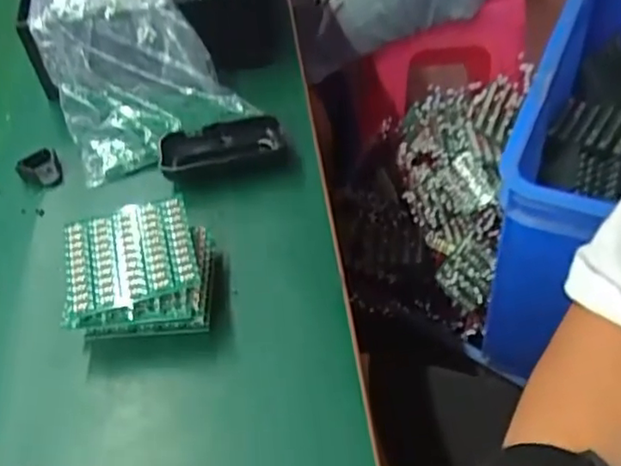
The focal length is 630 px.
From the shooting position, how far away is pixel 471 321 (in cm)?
88.8

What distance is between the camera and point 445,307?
88.2cm

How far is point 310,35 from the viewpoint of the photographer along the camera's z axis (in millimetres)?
1140

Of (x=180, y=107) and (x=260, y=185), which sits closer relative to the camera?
(x=260, y=185)

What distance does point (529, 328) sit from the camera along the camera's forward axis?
0.778 metres

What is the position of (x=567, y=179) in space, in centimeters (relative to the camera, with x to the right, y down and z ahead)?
(34.9, -7.3, 84.9)

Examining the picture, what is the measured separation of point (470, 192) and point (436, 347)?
227 mm

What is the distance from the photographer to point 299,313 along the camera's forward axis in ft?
1.593

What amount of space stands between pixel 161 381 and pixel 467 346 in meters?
0.547

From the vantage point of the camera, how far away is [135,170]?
567 millimetres

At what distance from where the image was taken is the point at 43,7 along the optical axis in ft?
1.937

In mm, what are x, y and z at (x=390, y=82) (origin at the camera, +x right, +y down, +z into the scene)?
(167, -311, 1296)

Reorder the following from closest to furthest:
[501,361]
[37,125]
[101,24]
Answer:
1. [101,24]
2. [37,125]
3. [501,361]

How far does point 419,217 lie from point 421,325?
0.155 m

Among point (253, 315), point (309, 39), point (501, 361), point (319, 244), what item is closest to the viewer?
point (253, 315)

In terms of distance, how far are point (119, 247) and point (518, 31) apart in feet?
4.002

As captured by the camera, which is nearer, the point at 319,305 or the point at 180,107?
the point at 319,305

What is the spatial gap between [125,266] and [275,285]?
0.385 feet

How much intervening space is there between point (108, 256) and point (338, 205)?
1.786 feet

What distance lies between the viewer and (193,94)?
1.925 feet

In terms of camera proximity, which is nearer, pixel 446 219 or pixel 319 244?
pixel 319 244

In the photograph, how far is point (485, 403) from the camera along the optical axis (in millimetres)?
596

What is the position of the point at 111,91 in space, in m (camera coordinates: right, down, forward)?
(-0.186, -0.132, 0.584)
